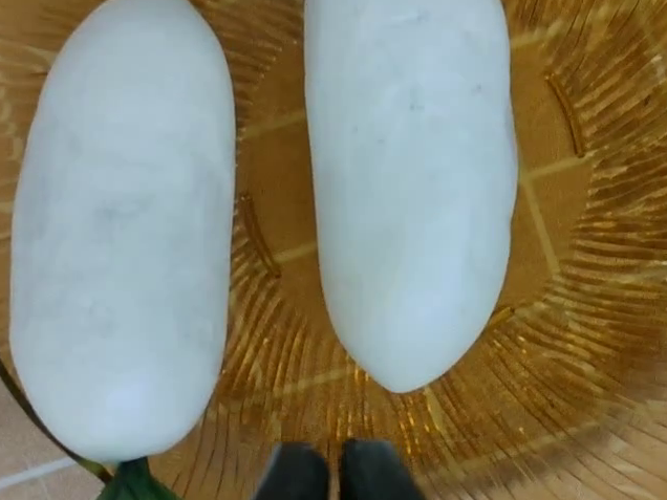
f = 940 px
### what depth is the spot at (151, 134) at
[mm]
approx. 229 millimetres

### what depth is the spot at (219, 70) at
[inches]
approx. 9.7 inches

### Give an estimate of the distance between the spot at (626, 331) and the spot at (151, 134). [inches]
approx. 5.8 inches

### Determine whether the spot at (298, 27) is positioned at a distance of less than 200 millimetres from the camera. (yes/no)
no

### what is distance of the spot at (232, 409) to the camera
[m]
approx. 0.277 metres

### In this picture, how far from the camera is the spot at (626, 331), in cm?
approx. 27.8 centimetres

